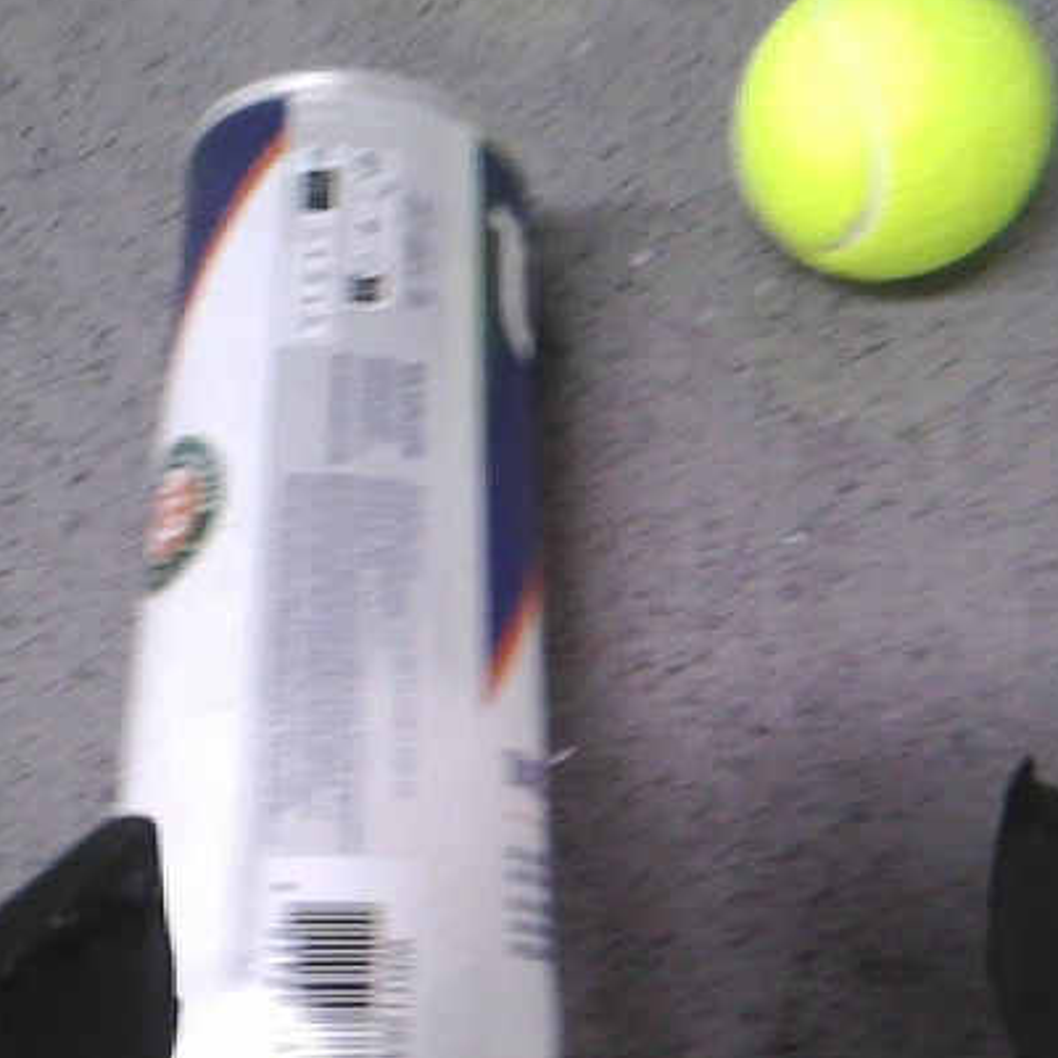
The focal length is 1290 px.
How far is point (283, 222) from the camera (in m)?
0.238
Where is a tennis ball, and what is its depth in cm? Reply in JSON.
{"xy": [895, 106], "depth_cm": 25.3}
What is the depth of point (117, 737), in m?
0.276
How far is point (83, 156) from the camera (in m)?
0.349
